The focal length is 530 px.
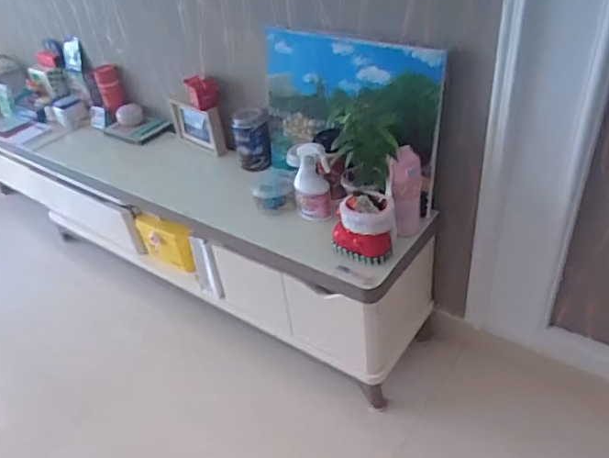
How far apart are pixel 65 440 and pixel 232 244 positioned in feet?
3.211

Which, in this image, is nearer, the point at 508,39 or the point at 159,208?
the point at 508,39

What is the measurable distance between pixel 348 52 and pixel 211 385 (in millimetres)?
1096

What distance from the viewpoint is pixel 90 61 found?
1.806 m

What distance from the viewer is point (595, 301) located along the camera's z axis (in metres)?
1.171

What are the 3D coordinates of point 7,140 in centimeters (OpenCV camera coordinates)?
(-102.9, -30.5, 181.3)

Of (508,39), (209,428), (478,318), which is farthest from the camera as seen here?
(209,428)

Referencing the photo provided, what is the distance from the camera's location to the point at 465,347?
1.403m

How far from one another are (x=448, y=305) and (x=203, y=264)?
0.702 m

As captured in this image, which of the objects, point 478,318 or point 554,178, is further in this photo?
point 478,318

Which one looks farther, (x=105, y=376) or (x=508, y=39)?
(x=105, y=376)

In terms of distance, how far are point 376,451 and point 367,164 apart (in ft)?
2.315

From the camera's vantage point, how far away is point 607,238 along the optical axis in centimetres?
110.2

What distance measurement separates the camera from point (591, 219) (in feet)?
3.551

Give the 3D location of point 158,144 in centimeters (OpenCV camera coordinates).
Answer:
(-46.1, -26.6, 165.2)

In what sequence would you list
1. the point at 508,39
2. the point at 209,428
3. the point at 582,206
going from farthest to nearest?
the point at 209,428, the point at 582,206, the point at 508,39

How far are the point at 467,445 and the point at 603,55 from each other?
2.987 feet

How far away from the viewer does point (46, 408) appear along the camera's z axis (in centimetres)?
172.9

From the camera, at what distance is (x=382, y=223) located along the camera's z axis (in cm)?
104.0

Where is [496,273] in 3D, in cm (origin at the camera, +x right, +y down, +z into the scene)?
(45.7, 10.7, 125.5)

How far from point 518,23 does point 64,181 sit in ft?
4.848

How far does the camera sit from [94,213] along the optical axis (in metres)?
1.754

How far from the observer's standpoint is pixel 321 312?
4.156ft
